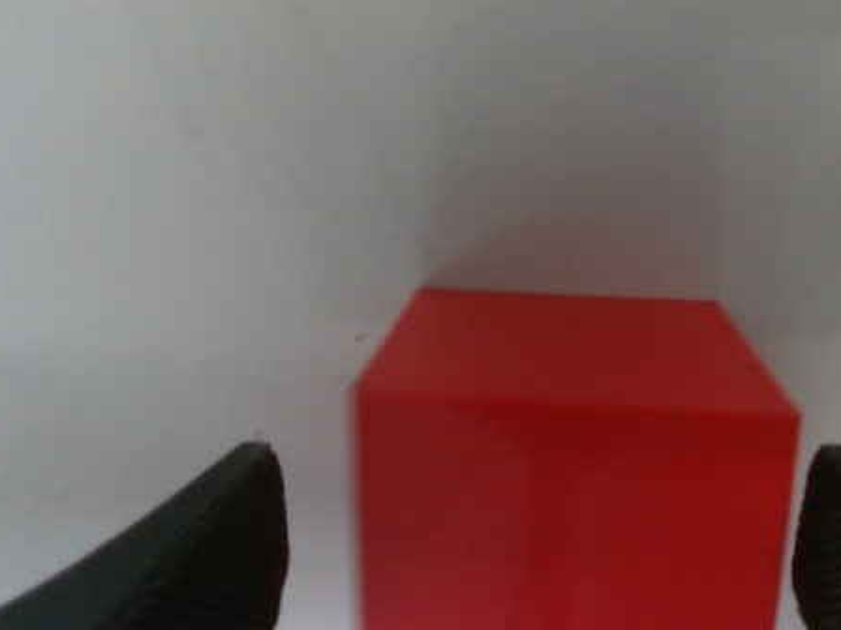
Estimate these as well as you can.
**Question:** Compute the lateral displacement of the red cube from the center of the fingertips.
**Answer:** 0.4 cm to the right

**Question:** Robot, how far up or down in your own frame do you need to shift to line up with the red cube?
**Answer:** 1.6 cm up

